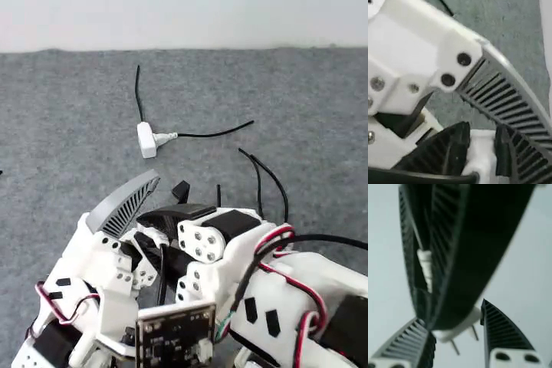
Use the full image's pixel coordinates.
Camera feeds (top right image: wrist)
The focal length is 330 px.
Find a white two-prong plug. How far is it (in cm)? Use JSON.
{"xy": [481, 161], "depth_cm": 11.9}
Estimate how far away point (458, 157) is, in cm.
11.8
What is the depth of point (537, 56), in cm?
63.6
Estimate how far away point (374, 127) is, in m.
0.15
